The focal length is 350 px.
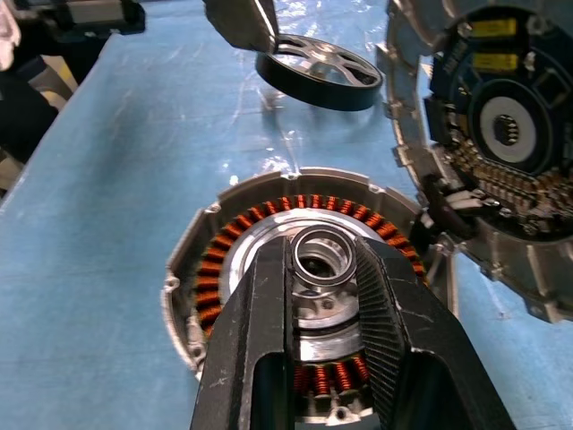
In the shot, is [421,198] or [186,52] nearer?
[421,198]

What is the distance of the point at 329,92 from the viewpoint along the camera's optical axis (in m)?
0.204

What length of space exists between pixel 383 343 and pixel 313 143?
0.148 metres

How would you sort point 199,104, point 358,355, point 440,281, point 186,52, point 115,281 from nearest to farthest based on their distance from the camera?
point 358,355 < point 440,281 < point 115,281 < point 199,104 < point 186,52

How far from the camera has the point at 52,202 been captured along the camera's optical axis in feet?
0.588

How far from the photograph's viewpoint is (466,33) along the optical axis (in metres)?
0.078

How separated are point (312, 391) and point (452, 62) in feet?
0.281

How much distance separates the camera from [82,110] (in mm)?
238

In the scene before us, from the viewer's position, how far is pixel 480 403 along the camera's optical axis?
0.174 feet

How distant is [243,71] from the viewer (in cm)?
26.2

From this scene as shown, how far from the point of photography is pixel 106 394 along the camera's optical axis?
11.7 cm

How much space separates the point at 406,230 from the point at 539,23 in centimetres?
7.4

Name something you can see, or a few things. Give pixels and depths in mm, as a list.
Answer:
- spoked rotor [319,76]: 214 mm

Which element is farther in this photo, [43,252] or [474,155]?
[43,252]

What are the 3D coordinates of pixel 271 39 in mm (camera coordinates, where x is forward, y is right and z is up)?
(108, -3, 54)

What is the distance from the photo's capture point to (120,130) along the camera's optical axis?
0.719 feet

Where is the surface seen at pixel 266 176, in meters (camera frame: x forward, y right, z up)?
(0.130, -0.005, 0.015)

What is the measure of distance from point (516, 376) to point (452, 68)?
0.329 ft
